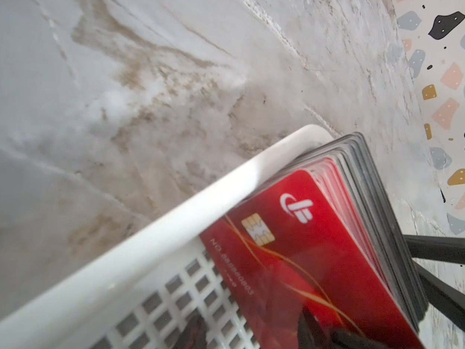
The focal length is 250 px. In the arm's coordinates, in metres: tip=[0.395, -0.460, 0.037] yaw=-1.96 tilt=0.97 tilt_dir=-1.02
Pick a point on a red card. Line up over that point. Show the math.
Red card: pixel (291, 260)
Spot straight below the gripper: (231, 320)
Offset right in the picture ≈ -0.003 m
Offset up in the picture ≈ 0.023 m
Picture right, in the arm's axes = (cos(yaw), sin(yaw)) = (cos(-1.96), sin(-1.96)) = (-0.379, -0.925)
Picture up, in the arm's axes = (-sin(yaw), cos(yaw)) = (0.925, -0.379)
Move = offset right × picture right + offset up × picture up = -0.003 × (-0.379, -0.925) + 0.023 × (0.925, -0.379) = (0.022, -0.006) m
Target = tip + move = (0.395, -0.460) + (0.022, -0.006) = (0.417, -0.466) m
Length of the move = √(0.022² + (-0.006)²) = 0.023 m
Already lined up (within 0.02 m)? 0.023 ≥ 0.02, so no
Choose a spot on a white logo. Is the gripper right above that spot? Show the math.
White logo: pixel (296, 208)
Spot straight below the gripper: (231, 320)
Offset right in the picture ≈ -0.011 m, ignoring height (the point only appears right of the landing spot because of the viewpoint)
Offset up in the picture ≈ 0.037 m
Picture right, in the arm's axes = (cos(yaw), sin(yaw)) = (cos(-1.96), sin(-1.96)) = (-0.379, -0.925)
Picture up, in the arm's axes = (-sin(yaw), cos(yaw)) = (0.925, -0.379)
Move = offset right × picture right + offset up × picture up = -0.011 × (-0.379, -0.925) + 0.037 × (0.925, -0.379) = (0.038, -0.004) m
Target = tip + move = (0.395, -0.460) + (0.038, -0.004) = (0.433, -0.464) m
Length of the move = √(0.038² + (-0.004)²) = 0.038 m
Lined up (within 0.02 m)? 0.038 ≥ 0.02, so no
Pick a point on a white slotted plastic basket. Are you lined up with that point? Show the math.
White slotted plastic basket: pixel (83, 344)
Spot straight below the gripper: (231, 320)
Offset right in the picture ≈ -0.052 m
Offset up in the picture ≈ 0.001 m
Picture right, in the arm's axes = (cos(yaw), sin(yaw)) = (cos(-1.96), sin(-1.96)) = (-0.379, -0.925)
Picture up, in the arm's axes = (-sin(yaw), cos(yaw)) = (0.925, -0.379)
Move = offset right × picture right + offset up × picture up = -0.052 × (-0.379, -0.925) + 0.001 × (0.925, -0.379) = (0.021, 0.048) m
Target = tip + move = (0.395, -0.460) + (0.021, 0.048) = (0.416, -0.412) m
Length of the move = √(0.021² + 0.048²) = 0.052 m
Lined up (within 0.02 m)? 0.052 ≥ 0.02, so no
